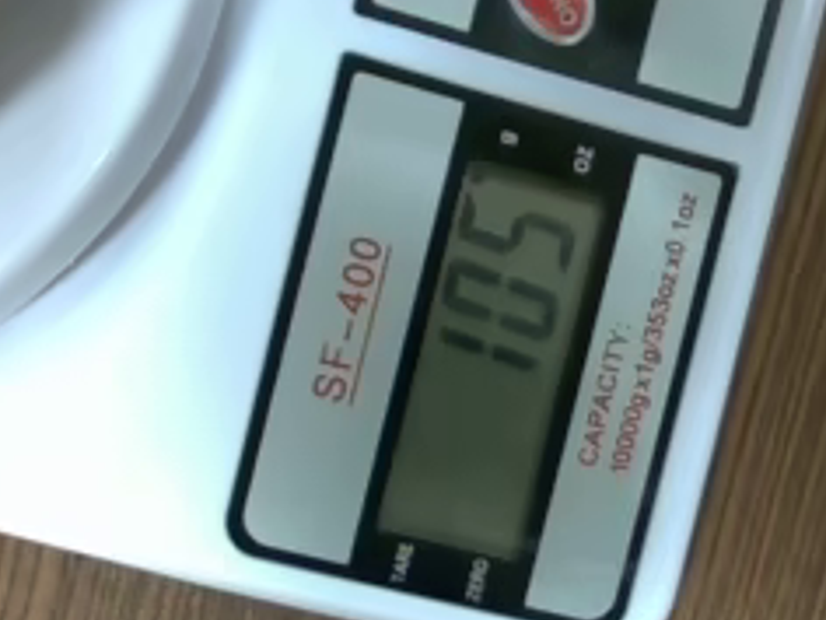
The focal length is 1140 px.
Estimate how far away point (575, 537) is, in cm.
15.7
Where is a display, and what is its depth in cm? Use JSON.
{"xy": [526, 222], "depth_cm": 15.4}
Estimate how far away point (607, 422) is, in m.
0.16
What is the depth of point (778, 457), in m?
0.17
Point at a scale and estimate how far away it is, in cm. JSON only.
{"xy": [260, 310], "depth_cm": 15.0}
